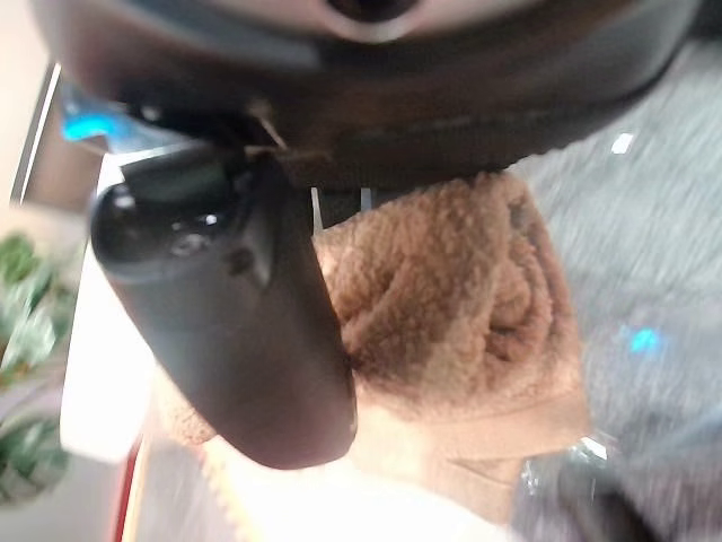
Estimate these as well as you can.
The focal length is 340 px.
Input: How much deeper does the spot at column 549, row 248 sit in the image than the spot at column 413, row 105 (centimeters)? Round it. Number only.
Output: 3
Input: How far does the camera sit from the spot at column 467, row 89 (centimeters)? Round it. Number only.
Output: 5
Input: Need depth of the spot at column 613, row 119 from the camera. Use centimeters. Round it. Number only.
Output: 6
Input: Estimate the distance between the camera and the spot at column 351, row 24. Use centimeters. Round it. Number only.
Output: 4
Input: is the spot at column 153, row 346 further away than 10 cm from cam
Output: No.
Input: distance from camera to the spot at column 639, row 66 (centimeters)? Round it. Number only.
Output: 5
